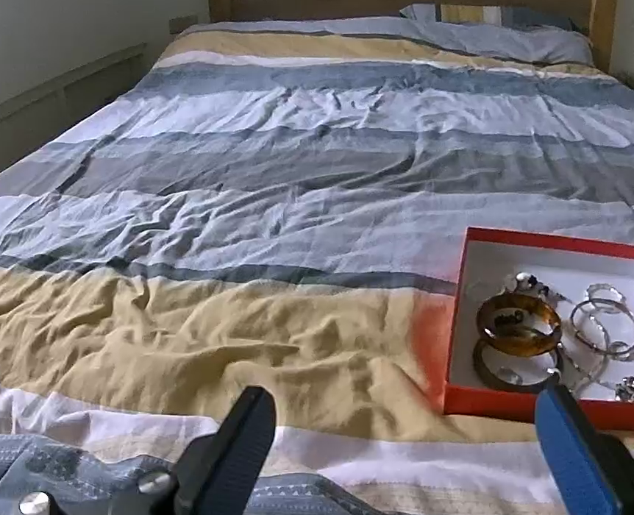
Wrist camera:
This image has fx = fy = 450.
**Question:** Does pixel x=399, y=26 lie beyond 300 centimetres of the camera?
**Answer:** Nope.

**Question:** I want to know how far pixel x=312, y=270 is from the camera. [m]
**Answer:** 0.460 metres.

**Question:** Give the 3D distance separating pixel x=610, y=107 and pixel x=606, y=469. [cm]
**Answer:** 116.6 centimetres.

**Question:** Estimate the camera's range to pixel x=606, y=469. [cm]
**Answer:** 6.5 centimetres.

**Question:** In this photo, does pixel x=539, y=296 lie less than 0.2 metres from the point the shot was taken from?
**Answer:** Nope.

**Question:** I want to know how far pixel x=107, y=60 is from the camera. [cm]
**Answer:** 186.6 centimetres.

